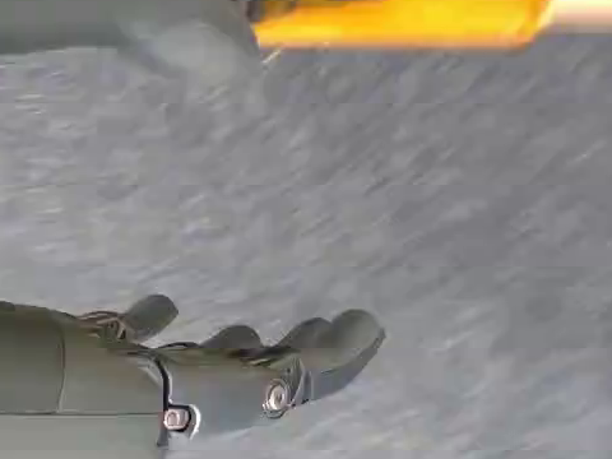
[request] What distance is pixel 29,168 from the camera at? Roughly is fine. Tell me briefly.
[reply] 86 cm or so.
[request] Measure pixel 29,168 to pixel 524,270, straight line. Roughly is fine. Tell me briefly.
[reply] Close to 74 cm.
[request] How far away from the viewer does pixel 524,270 sit? Roughly is fine. Tell me briefly.
[reply] Close to 65 cm.
[request] Please tell me the depth of pixel 560,80 as seen from the camera. Roughly is fine. Tell me briefly.
[reply] 58 cm.
[request] If you measured straight from pixel 181,94 to pixel 560,80 with a ruler, what would you get? Roughly is fine. Tell me briefly.
[reply] ~44 cm
[request] Could you figure out which of pixel 181,94 and pixel 490,188 is farther away? Answer in a sentence.
[reply] I think pixel 181,94.
[request] Distance of pixel 487,277 from the lens? Roughly is fine. Tell me briefly.
[reply] Somewhere near 66 cm.
